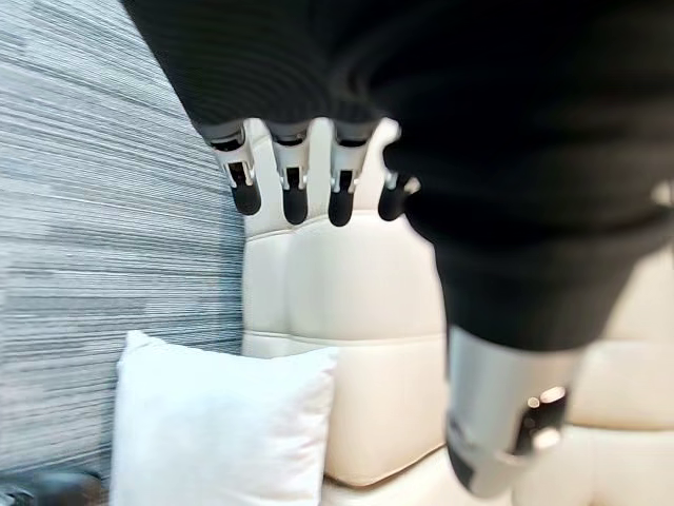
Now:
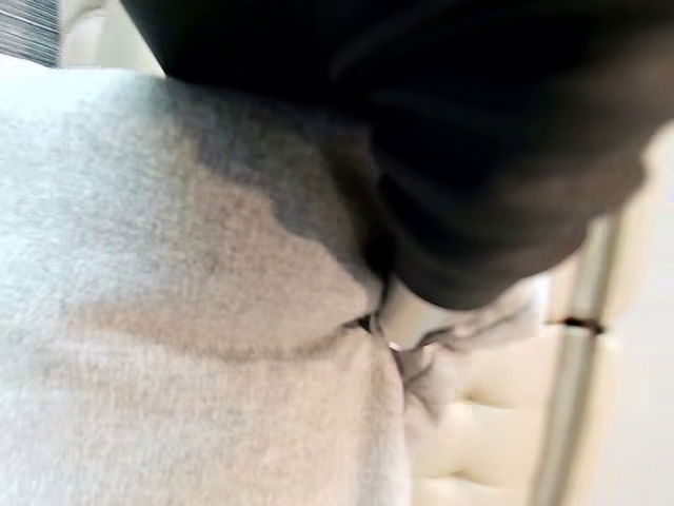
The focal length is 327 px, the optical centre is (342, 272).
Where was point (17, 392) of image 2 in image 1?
out of view
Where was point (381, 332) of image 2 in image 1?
out of view
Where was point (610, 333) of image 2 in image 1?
out of view
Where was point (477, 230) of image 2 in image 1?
on the gripper
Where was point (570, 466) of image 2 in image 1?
out of view
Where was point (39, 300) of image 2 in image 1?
out of view
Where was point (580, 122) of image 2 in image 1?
on the gripper
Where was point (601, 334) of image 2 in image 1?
out of view
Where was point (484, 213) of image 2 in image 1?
on the gripper
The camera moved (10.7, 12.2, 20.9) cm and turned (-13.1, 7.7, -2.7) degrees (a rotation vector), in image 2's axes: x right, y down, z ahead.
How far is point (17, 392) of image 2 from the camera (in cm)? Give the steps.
In image 1: out of view, so can't triangulate
Depth by eye: about 7.5 cm
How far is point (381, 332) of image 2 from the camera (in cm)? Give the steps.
In image 1: out of view, so can't triangulate
Depth by eye: about 9.8 cm
